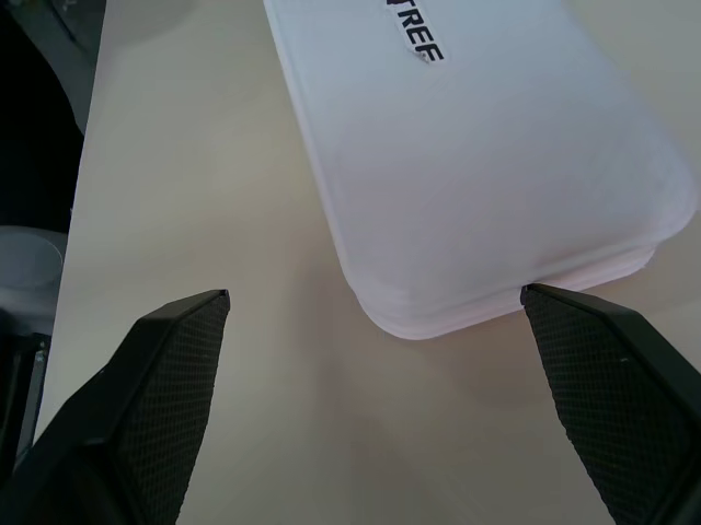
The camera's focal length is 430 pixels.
depth at the point at [624, 193]:
3.9 inches
range to the point at [346, 248]:
4.1 inches
depth reading for the point at [314, 439]:
4.3 inches
the point at [389, 296] observed depth:
3.9 inches
distance from camera to the point at [296, 84]:
5.3 inches
